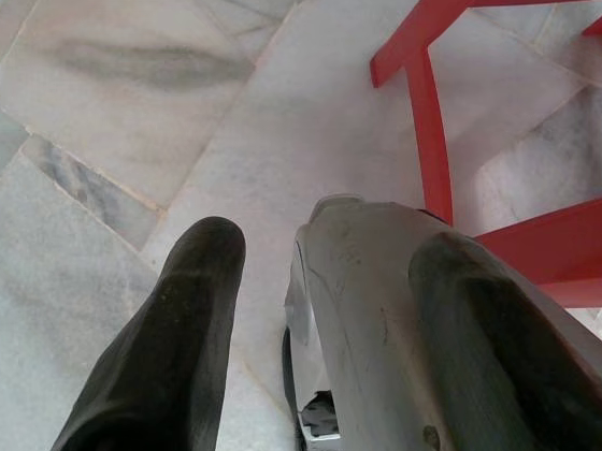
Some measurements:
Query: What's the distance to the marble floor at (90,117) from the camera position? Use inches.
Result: 22.1 in from the camera.
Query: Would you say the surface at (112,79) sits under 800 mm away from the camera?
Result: yes
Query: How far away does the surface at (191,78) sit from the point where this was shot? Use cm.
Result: I'd say 57.0 cm.
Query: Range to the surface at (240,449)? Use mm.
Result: I'd estimate 526 mm.
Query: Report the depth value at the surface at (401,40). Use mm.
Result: Close to 484 mm.
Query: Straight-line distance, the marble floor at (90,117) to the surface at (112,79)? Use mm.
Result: Around 56 mm, point to point.
